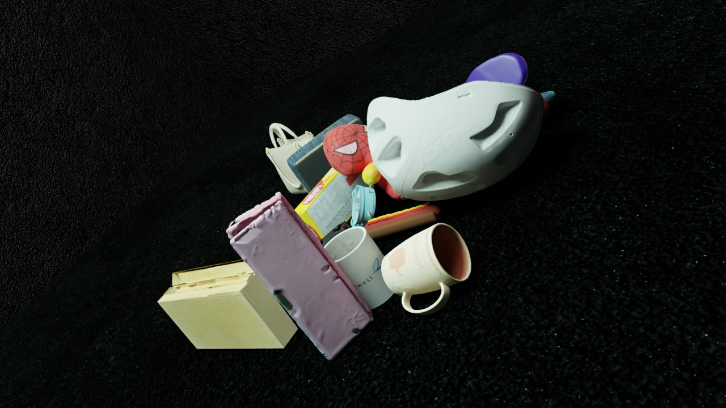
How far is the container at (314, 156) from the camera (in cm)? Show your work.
Edges: (354, 115), (297, 178)
True size ≈ 19.2 cm
Apparent size = √((354 - 297)² + (178 - 115)²) = 85 px
Focal length ≈ 520 px
Distance from the camera = focal length · true size / apparent size = 520 · 19.2 / 85 = 117.5 cm
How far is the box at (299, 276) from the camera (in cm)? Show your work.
Edges: (247, 210), (353, 337)
True size ≈ 22.1 cm
Apparent size = √((353 - 247)² + (337 - 210)²) = 165 px
Distance from the camera = focal length · true size / apparent size = 520 · 22.1 / 165 = 69.6 cm
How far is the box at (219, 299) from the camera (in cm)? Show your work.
Edges: (159, 304), (280, 305)
True size ≈ 21.1 cm
Apparent size = √((280 - 159)² + (305 - 304)²) = 121 px
Distance from the camera = focal length · true size / apparent size = 520 · 21.1 / 121 = 90.7 cm
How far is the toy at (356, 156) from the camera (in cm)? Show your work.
Edges: (353, 124), (392, 198)
True size ≈ 16.4 cm
Apparent size = √((392 - 353)² + (198 - 124)²) = 84 px
Distance from the camera = focal length · true size / apparent size = 520 · 16.4 / 84 = 101.5 cm
